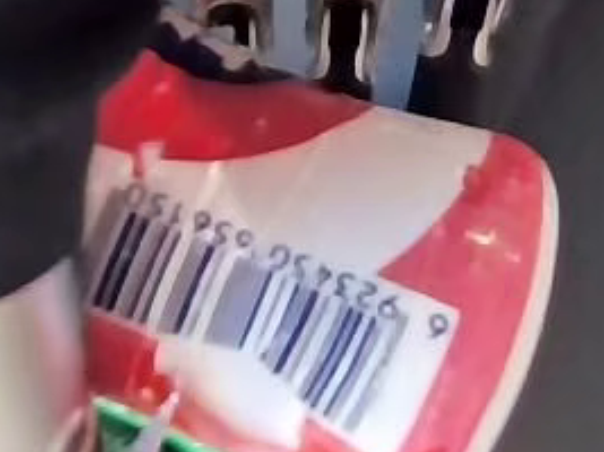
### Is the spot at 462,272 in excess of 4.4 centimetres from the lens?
Yes

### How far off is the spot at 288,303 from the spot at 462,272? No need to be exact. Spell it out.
Two centimetres

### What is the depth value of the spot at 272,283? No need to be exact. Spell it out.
Nine centimetres

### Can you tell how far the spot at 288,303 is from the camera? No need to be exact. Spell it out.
Nine centimetres

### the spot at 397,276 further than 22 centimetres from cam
No

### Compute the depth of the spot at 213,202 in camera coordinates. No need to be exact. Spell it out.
Ten centimetres

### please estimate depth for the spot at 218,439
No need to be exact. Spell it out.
Ten centimetres

